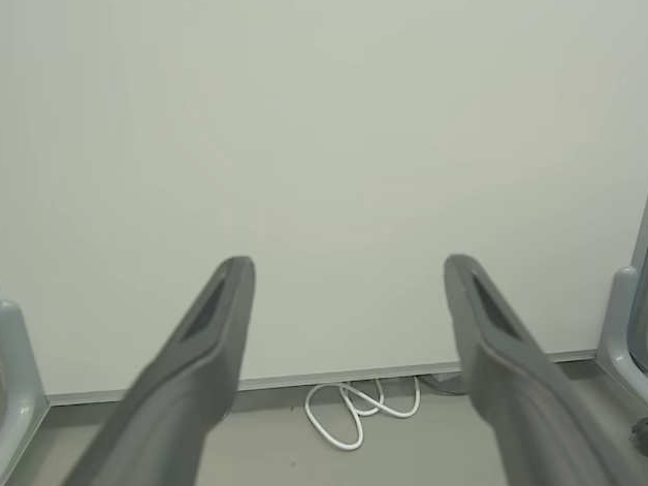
Out of point column 580, row 61 and point column 155, row 460, the one further from the camera is point column 580, row 61.
The distance between the lens and point column 52, row 199 is 26.9 inches.
The depth of point column 461, row 138 is 27.2 inches.
The actual distance between point column 461, row 138 and point column 644, row 42 is close to 11.3 inches.
